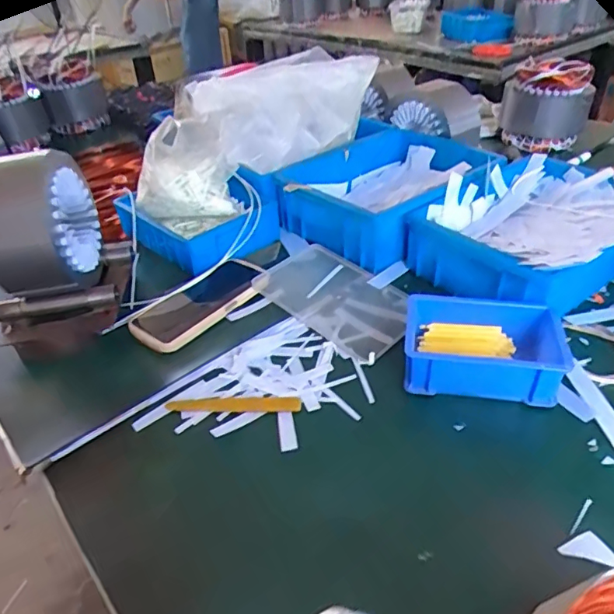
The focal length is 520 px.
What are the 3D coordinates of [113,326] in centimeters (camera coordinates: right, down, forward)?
(-22.4, 2.2, 60.3)

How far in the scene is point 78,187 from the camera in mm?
587

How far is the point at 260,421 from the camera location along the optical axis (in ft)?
1.621

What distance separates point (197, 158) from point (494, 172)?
40.6cm

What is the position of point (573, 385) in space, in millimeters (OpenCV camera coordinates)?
(258, 75, 505)

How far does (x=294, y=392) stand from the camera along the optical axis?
0.523 m

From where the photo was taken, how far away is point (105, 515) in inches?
16.84

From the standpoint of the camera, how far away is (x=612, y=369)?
52.5cm

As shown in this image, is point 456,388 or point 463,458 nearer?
point 463,458

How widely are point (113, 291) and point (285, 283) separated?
20.2 cm

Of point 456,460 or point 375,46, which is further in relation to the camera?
point 375,46

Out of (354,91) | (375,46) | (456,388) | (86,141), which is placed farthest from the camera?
(375,46)

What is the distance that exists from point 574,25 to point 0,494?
2026 mm

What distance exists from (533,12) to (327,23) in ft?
2.996

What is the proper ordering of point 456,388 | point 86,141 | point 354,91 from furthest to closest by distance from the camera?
point 86,141 → point 354,91 → point 456,388

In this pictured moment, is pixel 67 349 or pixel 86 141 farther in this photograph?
pixel 86 141

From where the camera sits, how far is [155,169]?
0.707 meters

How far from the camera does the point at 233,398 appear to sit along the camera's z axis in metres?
0.520

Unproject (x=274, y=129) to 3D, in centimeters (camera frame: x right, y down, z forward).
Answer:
(-4.6, -25.4, 74.8)

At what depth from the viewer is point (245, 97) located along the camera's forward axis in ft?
2.249

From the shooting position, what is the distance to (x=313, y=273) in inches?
26.28

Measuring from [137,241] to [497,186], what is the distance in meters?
0.499

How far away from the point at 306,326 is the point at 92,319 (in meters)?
0.243
